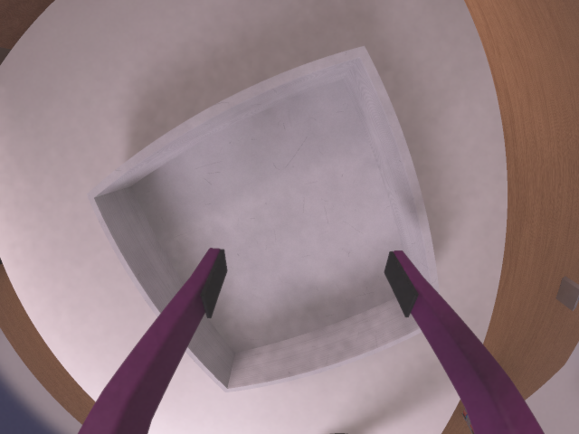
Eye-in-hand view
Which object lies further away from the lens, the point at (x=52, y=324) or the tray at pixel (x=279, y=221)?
The point at (x=52, y=324)
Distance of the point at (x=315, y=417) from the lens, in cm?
24.0 cm
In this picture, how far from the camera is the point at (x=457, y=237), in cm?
17.1 cm
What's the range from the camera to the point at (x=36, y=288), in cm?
19.2 cm
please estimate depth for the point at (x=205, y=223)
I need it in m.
0.163 m
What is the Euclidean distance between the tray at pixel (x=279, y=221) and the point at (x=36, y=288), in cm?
36.3 cm
